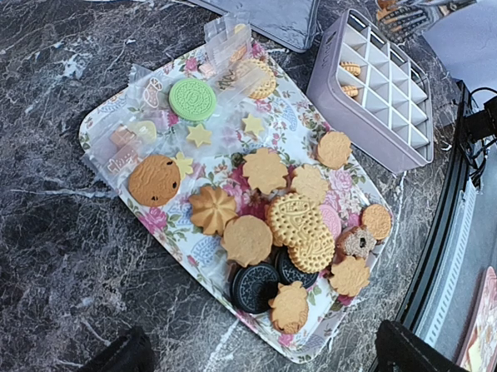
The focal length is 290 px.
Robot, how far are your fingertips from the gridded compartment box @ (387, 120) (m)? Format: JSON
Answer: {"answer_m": 0.301}
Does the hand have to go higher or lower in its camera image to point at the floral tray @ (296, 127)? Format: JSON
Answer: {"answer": "up"}
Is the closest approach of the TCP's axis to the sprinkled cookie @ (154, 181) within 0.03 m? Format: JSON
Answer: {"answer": false}
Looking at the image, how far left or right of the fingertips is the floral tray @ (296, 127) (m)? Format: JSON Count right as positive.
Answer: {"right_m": 0.037}
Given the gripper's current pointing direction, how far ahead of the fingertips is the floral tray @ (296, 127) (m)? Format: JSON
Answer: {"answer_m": 0.241}
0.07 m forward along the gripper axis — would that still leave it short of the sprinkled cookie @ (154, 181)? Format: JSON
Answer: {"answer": true}
